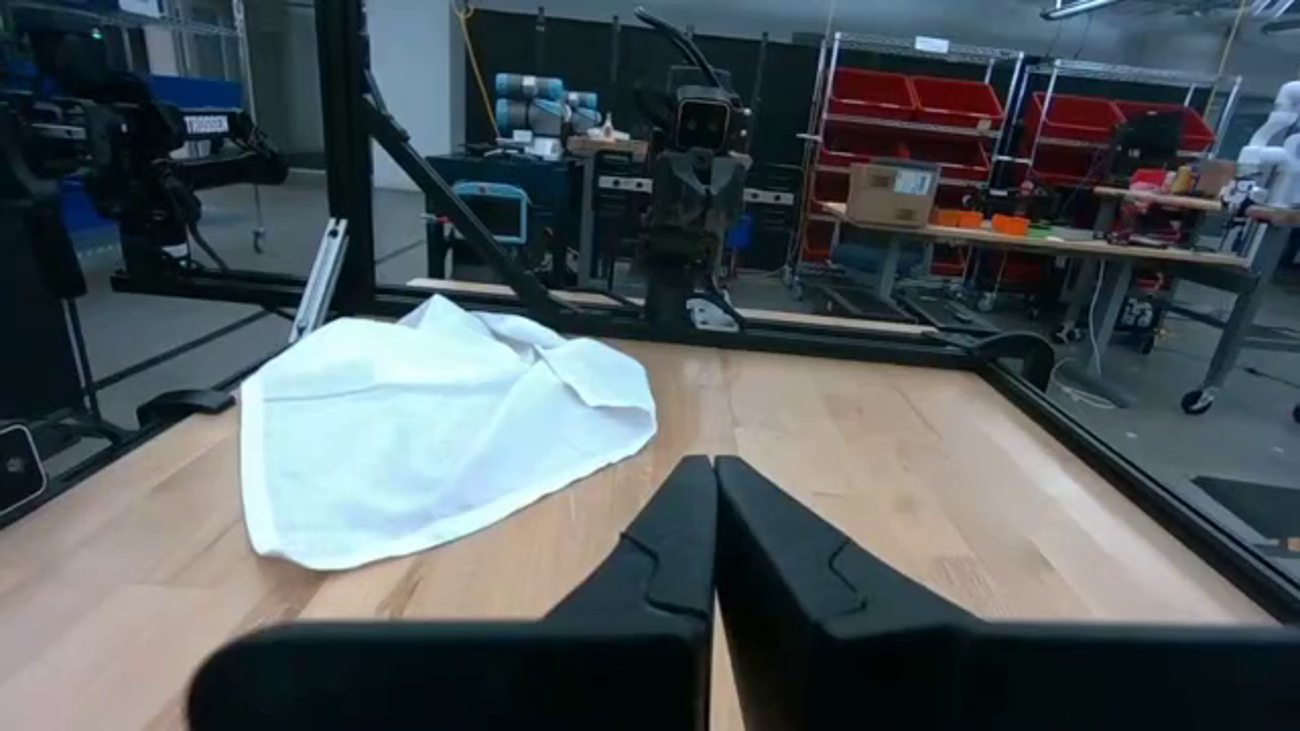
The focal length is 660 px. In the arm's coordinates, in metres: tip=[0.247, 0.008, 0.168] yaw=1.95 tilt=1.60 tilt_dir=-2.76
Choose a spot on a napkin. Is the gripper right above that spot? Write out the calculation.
Napkin: pixel (425, 415)
Where the gripper would land: below the picture
Gap right in the picture ≈ -0.159 m
Gap up in the picture ≈ 0.335 m
Picture right, in the arm's axes = (cos(yaw), sin(yaw)) = (cos(1.95), sin(1.95)) = (-0.370, 0.929)
Picture up, in the arm's axes = (-sin(yaw), cos(yaw)) = (-0.929, -0.370)
Move = gap right × picture right + gap up × picture up = -0.159 × (-0.370, 0.929) + 0.335 × (-0.929, -0.370) = (-0.252, -0.272) m
New position = tip + move = (0.247, 0.008) + (-0.252, -0.272) = (-0.005, -0.264) m
Distance to move = √((-0.252)² + (-0.272)²) = 0.371 m
Lined up (within 0.02 m)? 0.371 ≥ 0.02, so no
